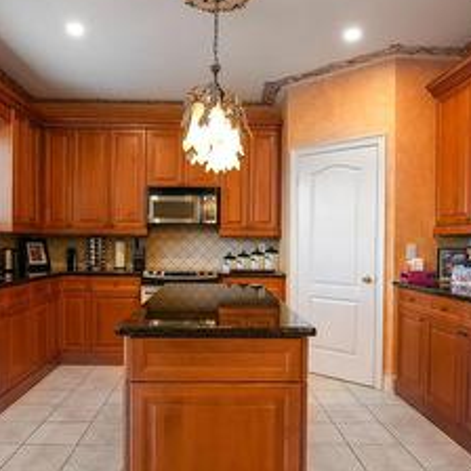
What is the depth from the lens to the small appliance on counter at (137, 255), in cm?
507.4
